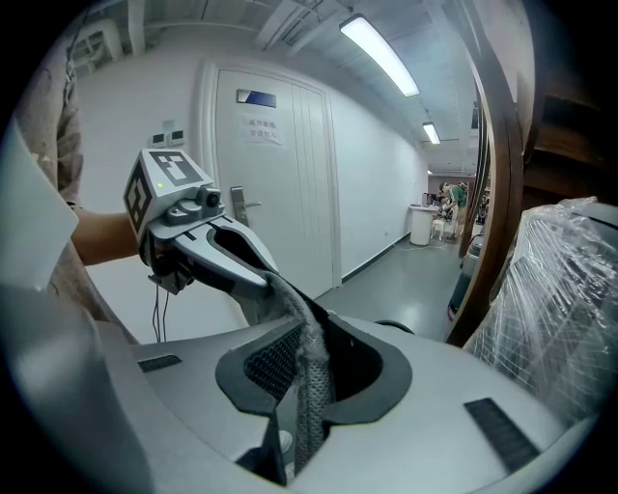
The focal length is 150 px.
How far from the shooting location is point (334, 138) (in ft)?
3.77

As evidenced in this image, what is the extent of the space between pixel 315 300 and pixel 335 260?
463mm

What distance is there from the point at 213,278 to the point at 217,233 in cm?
5.9

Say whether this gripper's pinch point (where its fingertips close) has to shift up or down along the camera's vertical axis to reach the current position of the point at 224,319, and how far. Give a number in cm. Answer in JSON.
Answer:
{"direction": "down", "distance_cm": 49.1}

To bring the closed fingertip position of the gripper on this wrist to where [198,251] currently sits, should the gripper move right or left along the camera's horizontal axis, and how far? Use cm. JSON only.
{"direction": "left", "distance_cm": 9.1}

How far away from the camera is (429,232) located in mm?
2458

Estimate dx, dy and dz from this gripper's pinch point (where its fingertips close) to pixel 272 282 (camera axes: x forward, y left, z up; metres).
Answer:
(0.021, 0.031, 0.020)

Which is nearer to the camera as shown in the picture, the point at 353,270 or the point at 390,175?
the point at 353,270

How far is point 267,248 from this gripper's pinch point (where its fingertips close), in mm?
975

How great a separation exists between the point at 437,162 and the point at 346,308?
471.7 centimetres

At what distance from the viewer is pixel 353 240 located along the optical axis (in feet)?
5.50

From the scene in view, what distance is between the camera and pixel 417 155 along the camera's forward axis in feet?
9.22

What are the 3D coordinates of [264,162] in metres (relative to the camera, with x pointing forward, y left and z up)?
(0.862, 0.338, 0.554)

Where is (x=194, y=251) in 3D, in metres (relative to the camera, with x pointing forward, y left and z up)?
(0.101, 0.100, -0.005)

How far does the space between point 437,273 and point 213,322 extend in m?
2.52

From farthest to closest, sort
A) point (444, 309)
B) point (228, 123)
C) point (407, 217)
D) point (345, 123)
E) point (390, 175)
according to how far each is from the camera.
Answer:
point (407, 217), point (390, 175), point (345, 123), point (444, 309), point (228, 123)

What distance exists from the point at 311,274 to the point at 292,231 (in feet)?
1.55

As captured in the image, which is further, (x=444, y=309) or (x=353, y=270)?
(x=353, y=270)

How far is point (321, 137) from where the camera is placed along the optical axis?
3.561ft

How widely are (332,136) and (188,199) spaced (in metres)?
1.42

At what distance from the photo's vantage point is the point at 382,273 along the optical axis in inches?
71.61

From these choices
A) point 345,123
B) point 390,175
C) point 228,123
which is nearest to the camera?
point 228,123

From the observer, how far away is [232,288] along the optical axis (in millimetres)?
117

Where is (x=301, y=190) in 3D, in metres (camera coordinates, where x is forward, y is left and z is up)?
(1.092, 0.103, 0.431)

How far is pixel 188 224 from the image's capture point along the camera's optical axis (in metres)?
0.11

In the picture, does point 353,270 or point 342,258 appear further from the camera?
point 353,270

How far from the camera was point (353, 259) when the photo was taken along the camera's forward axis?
175.9 cm
